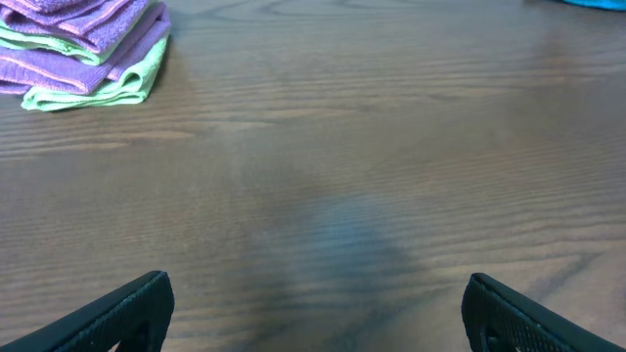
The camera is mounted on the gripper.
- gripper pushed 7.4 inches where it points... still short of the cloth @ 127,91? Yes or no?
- yes
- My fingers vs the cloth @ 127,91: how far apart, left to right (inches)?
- left 7.3 inches
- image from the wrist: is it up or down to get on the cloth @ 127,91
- up
